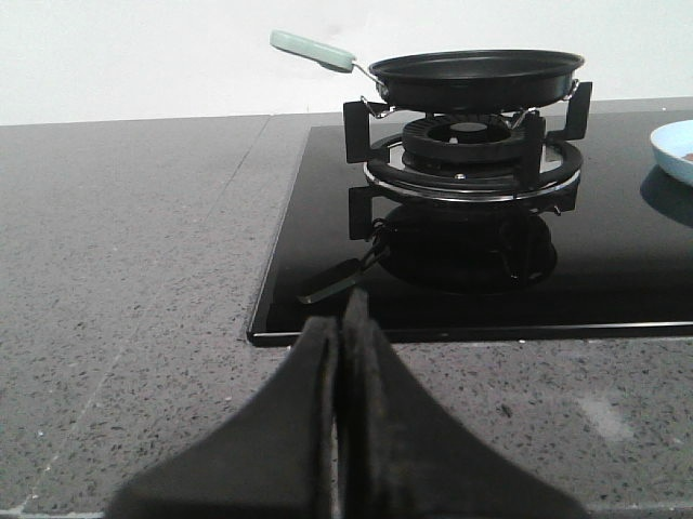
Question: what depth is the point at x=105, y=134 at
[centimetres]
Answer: 65 centimetres.

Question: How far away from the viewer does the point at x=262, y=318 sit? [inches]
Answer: 11 inches.

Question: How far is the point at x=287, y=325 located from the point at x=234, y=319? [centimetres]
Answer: 3 centimetres.

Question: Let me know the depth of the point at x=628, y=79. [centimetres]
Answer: 69 centimetres.

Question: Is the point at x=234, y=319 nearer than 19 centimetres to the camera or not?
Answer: No.

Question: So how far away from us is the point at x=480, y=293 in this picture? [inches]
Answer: 11 inches.

